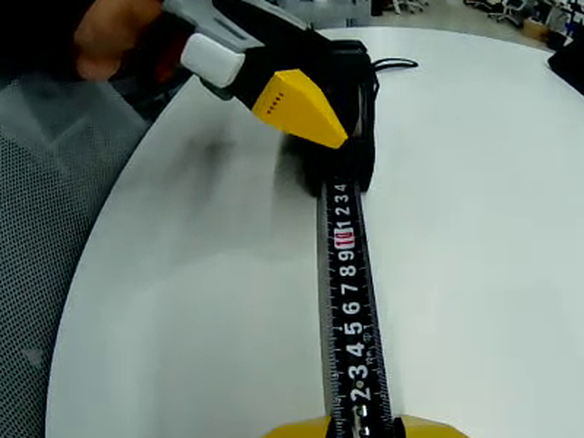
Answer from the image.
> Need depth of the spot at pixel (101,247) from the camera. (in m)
0.22 m
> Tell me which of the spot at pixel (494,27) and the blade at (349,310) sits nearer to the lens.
the blade at (349,310)
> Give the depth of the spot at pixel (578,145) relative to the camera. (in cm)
20 cm
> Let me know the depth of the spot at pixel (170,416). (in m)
0.12 m
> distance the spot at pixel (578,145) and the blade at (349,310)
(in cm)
29 cm
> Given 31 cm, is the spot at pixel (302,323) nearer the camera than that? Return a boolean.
true
